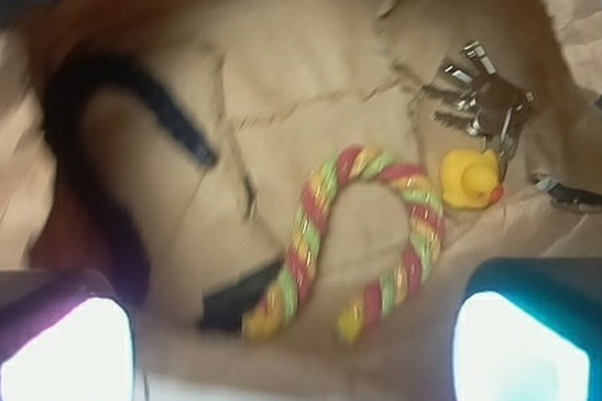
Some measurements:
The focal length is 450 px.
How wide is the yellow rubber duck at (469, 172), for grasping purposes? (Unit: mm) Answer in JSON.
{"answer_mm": 29}
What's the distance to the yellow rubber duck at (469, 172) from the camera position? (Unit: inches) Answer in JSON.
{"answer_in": 9.4}
